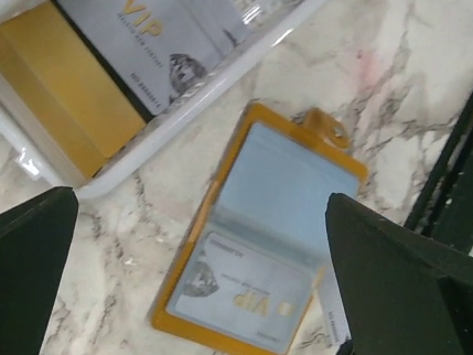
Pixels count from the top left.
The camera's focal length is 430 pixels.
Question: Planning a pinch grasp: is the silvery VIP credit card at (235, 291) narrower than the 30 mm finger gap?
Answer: No.

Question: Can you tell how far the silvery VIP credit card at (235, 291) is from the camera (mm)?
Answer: 281 mm.

